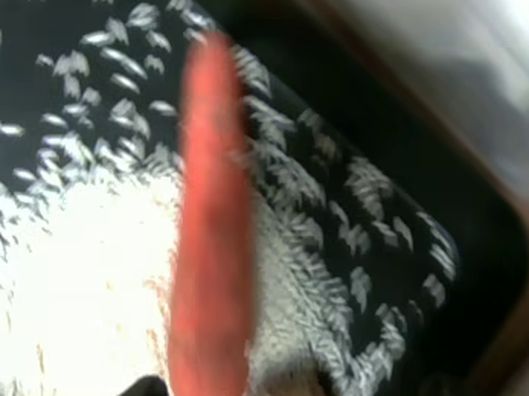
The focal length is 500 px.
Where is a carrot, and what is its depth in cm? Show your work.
Pixel: (209, 329)
Edge pixels: (179, 223), (252, 227)
Apparent span = sqrt((252 - 179)^2 + (227 - 223)^2) = 73 px
Real span: about 2.5 cm
Distance from the camera = focal length * real span / apparent span = 500 * 2.5 / 73 = 17.1 cm
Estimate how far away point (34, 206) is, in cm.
17.3
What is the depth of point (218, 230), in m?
0.166
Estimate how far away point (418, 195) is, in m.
0.205
